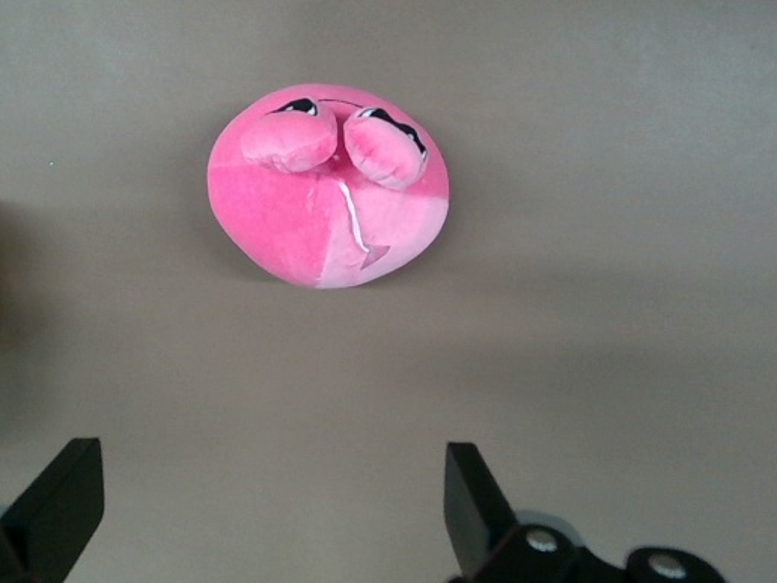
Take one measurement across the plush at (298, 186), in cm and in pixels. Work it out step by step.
Real size ≈ 18.4 cm
Endpoints: (208, 186), (447, 186)
Apparent size = 447 − 208 = 239 px
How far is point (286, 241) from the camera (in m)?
0.414
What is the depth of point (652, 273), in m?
0.523
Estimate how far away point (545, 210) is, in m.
0.518
